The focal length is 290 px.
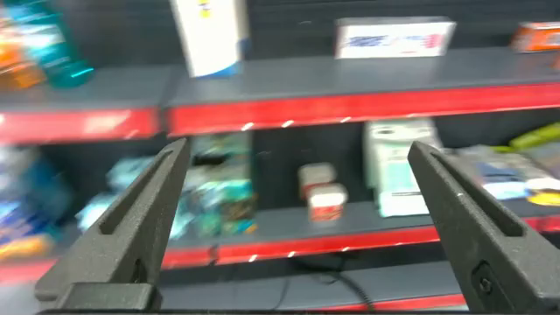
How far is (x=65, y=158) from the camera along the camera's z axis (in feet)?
2.666

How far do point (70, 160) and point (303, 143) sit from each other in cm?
66.7

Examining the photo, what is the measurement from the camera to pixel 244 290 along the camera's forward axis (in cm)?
100.8

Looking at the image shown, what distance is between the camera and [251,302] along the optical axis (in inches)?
38.85

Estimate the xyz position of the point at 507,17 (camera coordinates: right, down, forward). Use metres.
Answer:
(0.534, -0.342, 0.680)

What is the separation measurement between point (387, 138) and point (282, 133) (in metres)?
0.294

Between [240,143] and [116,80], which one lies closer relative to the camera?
[116,80]

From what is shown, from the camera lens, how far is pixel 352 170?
87.5 cm

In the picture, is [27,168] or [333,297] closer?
[27,168]

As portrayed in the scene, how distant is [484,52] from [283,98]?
39.8 centimetres

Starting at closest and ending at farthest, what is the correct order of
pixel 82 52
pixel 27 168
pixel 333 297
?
pixel 82 52 < pixel 27 168 < pixel 333 297

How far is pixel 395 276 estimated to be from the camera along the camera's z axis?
41.18 inches

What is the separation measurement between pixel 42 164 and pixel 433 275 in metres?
1.292

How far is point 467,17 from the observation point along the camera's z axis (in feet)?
2.229

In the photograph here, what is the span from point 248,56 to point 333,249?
1.689 ft

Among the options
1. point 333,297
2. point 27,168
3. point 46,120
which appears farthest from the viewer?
point 333,297

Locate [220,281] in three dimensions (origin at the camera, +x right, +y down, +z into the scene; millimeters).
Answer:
(-210, 421, 1028)

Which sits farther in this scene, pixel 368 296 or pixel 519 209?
pixel 368 296

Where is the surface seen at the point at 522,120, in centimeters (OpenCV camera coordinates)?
(76.7, -13.5, 91.2)

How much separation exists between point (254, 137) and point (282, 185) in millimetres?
159

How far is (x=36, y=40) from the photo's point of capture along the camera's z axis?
435mm

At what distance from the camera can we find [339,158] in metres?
0.889

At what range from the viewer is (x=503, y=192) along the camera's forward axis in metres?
0.785
